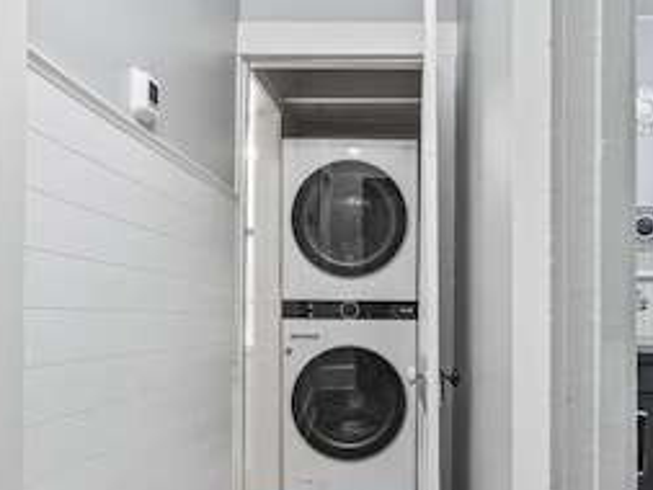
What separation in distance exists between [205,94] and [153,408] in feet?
3.67

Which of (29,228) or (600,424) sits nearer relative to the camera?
(600,424)

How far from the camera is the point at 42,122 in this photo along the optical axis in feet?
5.18

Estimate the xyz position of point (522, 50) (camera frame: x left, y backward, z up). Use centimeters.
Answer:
(-29, -118, 28)

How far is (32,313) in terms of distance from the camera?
150 cm

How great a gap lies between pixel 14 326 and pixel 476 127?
52.4 inches

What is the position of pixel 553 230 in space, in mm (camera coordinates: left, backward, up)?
(-288, -990, 17)

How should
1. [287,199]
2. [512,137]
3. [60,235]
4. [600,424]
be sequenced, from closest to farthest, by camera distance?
1. [600,424]
2. [512,137]
3. [60,235]
4. [287,199]

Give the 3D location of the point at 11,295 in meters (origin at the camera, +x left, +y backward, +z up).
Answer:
(0.52, -1.40, -0.09)

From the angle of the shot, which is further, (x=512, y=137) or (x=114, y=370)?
(x=114, y=370)

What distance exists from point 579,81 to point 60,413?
3.79 feet

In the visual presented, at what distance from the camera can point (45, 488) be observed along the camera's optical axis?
1.51m

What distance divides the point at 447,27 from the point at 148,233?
1.74 meters

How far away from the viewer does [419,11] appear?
318 centimetres

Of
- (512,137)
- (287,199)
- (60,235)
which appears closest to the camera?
(512,137)

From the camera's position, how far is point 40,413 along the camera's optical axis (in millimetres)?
1512

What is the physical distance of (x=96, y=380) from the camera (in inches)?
70.0

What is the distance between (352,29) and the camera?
3.16m

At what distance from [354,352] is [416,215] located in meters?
0.75

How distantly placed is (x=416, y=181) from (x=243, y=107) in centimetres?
113

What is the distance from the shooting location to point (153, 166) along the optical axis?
2.19 meters

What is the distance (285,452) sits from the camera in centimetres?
399

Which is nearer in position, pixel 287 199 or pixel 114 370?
pixel 114 370
